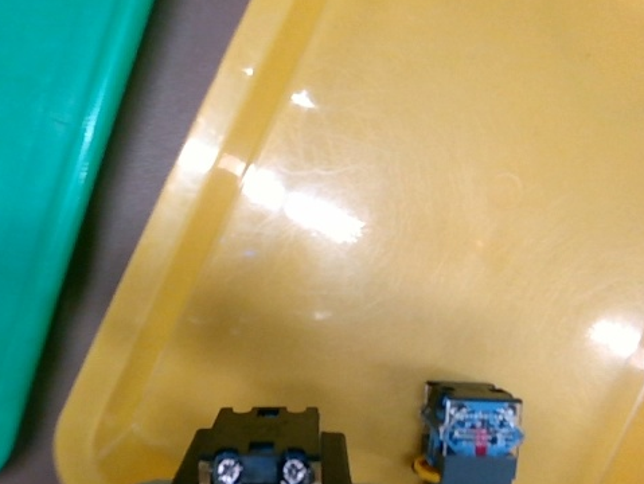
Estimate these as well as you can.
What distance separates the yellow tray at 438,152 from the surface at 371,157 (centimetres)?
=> 3.0 centimetres
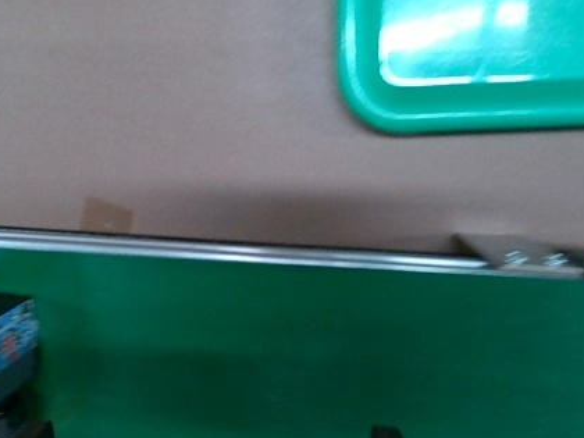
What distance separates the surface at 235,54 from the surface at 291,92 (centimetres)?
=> 3.4 centimetres
